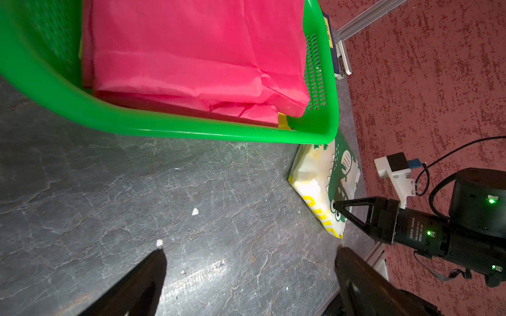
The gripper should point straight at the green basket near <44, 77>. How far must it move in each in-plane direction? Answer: 10.5 centimeters to the left, 8.1 centimeters up
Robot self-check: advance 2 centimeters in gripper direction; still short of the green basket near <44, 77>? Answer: yes
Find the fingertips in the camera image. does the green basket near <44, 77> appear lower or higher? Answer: higher
